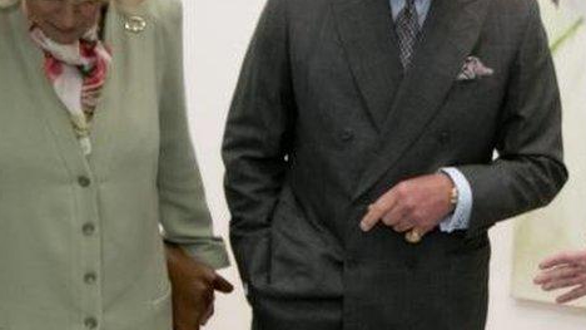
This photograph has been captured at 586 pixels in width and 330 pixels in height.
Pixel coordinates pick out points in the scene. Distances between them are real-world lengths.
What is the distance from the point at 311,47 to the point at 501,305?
2.07 m

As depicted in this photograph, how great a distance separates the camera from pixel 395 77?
9.92ft

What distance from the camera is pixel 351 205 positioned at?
305 centimetres

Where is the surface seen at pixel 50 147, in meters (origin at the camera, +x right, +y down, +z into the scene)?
(-0.42, -0.03, 2.75)

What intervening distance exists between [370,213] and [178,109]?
1.37 ft

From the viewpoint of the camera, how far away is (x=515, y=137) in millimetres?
3093

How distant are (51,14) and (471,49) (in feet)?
2.72

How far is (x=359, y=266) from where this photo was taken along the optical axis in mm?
3044

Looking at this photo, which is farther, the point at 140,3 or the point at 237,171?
the point at 237,171

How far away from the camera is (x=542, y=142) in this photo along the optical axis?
309 centimetres

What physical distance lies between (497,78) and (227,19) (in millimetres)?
2111

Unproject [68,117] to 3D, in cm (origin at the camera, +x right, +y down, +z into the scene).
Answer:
(-40, -8, 277)

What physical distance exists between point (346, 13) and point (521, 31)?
1.15 feet

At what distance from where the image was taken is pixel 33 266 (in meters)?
2.79

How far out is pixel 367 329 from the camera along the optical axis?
3.07 m

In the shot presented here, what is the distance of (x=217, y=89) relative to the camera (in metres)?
5.08

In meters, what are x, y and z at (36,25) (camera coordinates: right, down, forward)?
(-0.45, -0.24, 2.74)

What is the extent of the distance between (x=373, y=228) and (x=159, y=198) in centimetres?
42

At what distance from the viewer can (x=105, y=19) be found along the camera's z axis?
2863 millimetres
